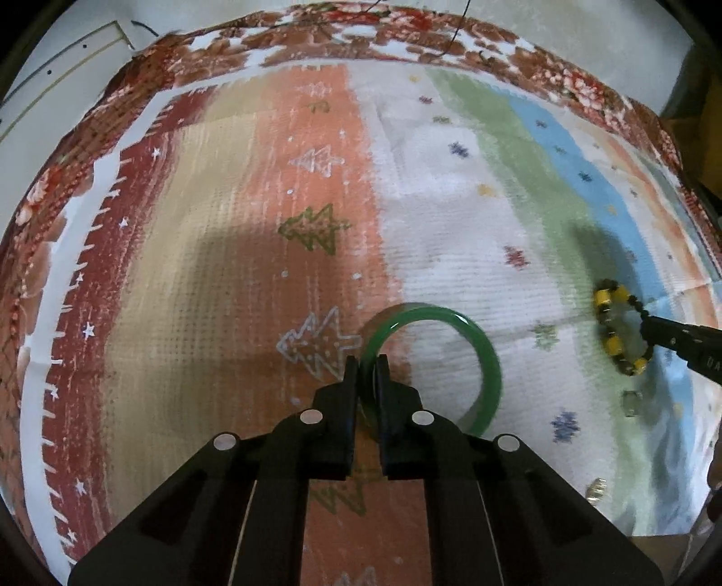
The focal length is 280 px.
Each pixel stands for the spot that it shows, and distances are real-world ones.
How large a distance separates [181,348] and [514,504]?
0.506 ft

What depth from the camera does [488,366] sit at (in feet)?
0.436

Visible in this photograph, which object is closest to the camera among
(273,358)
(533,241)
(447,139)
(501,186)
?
(273,358)

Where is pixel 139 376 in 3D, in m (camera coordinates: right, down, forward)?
(-0.125, 0.043, 0.111)

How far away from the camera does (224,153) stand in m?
0.190

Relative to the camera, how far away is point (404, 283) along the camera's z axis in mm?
149

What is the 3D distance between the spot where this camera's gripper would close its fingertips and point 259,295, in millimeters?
67

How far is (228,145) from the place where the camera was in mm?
195

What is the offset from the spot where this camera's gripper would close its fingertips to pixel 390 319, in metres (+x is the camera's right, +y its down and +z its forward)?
(0.012, -0.024, 0.007)

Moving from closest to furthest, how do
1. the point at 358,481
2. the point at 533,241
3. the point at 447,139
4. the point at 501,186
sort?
the point at 358,481 → the point at 533,241 → the point at 501,186 → the point at 447,139

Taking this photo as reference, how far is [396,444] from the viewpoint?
0.071 metres

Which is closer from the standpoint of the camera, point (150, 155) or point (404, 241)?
point (404, 241)

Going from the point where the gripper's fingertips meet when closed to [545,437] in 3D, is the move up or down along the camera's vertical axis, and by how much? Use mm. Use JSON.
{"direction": "down", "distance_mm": 42}

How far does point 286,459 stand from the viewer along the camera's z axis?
0.200 feet

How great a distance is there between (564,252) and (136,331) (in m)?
0.303

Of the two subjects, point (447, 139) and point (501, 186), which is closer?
point (501, 186)

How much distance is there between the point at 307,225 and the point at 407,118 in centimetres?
17.0

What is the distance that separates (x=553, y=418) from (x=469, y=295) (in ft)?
0.298

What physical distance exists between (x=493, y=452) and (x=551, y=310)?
12.8 cm

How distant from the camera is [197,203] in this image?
165 millimetres

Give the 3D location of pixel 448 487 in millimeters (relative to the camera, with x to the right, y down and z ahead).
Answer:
(19, 44, 52)

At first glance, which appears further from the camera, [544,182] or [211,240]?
[544,182]

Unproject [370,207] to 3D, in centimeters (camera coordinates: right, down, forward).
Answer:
(0.3, -5.8, 17.1)

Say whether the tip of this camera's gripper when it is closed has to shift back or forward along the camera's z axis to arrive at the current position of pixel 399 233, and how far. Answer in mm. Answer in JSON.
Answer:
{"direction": "forward", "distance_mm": 34}

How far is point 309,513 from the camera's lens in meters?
0.094

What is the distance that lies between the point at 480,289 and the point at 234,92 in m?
0.361

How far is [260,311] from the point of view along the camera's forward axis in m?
0.135
